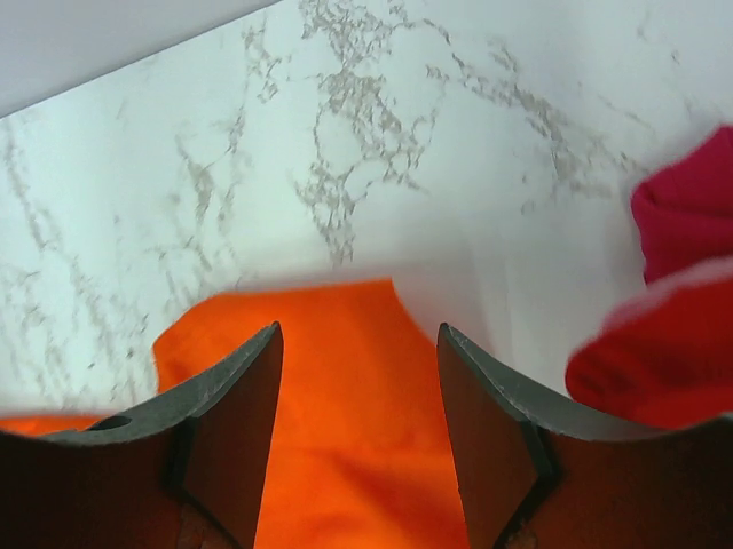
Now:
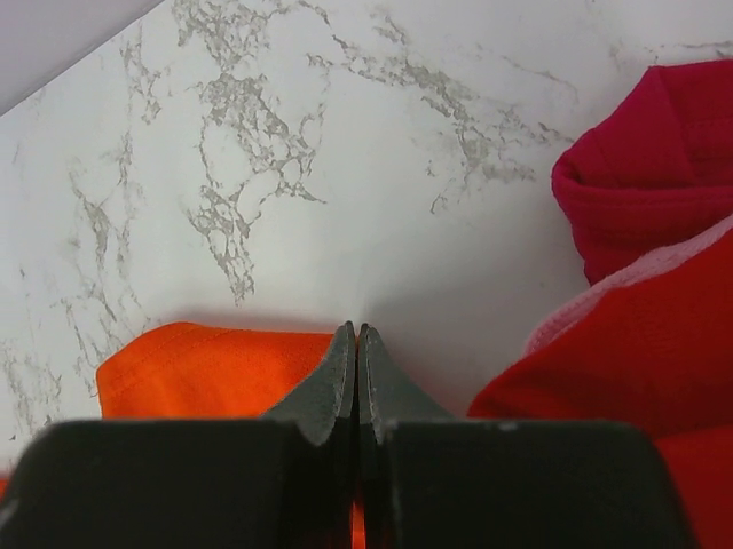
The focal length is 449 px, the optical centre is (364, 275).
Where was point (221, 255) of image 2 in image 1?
[324, 225]
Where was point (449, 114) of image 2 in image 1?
[547, 135]
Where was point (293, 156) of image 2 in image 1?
[403, 149]
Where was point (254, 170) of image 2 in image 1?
[365, 157]
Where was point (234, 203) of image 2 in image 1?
[342, 181]
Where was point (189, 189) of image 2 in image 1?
[299, 164]
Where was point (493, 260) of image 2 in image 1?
[568, 255]
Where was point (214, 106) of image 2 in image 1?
[332, 97]
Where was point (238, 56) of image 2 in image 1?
[361, 57]
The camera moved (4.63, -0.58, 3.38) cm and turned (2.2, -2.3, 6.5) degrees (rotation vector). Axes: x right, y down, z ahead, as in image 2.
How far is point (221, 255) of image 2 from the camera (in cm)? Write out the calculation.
Match in image 1: (324, 225)
Lens distortion: small
With the camera's turn undone = (324, 225) rotated by (-2.2, 2.3, -6.5) degrees = (338, 246)
Disparity in x = 338 - 221 = 117 px
Pixels from centre = 338 - 364 = -26 px
Depth = (focal length * move right - pixels from centre * move ahead) / disparity = (449 * 4.63 - (-26) * 3.38) / 117 = (2078.87 - (-87.88)) / 117 = 2166.75 / 117 = 18.5 cm
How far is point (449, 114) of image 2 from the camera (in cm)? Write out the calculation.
Match in image 1: (547, 135)
Lens distortion: small
With the camera's turn undone = (547, 135) rotated by (-2.2, 2.3, -6.5) degrees = (550, 131)
Disparity in x = 550 - 449 = 101 px
Pixels from centre = 550 - 364 = 186 px
Depth = (focal length * move right - pixels from centre * move ahead) / disparity = (449 * 4.63 - 186 * 3.38) / 101 = (2078.87 - 628.68) / 101 = 1450.19 / 101 = 14.4 cm
